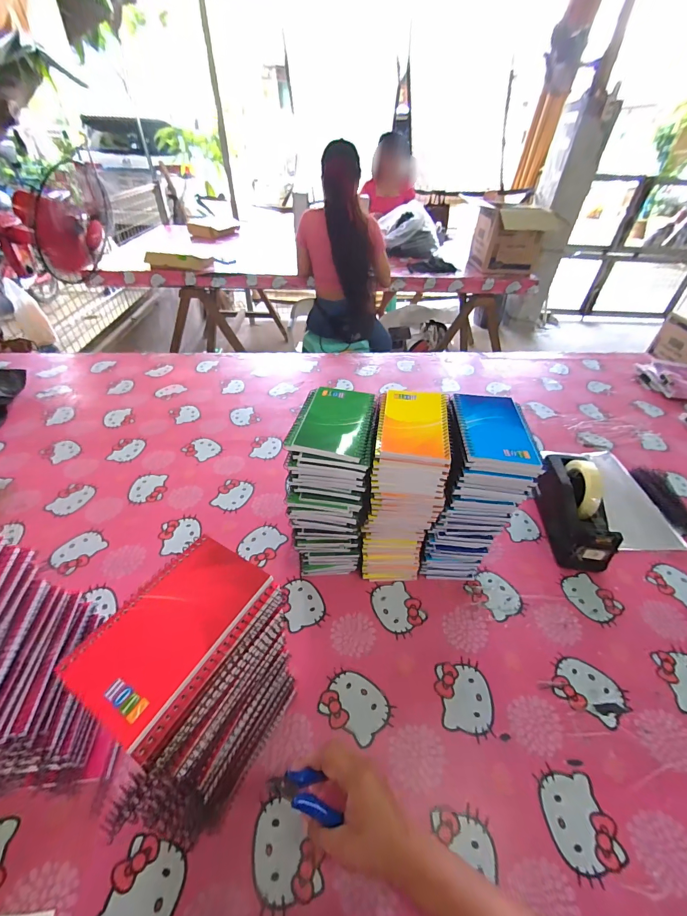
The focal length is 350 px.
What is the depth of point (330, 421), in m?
0.44
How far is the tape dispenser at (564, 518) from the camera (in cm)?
63.0
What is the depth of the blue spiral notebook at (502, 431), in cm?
43.8
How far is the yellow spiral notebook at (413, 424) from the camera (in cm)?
44.4
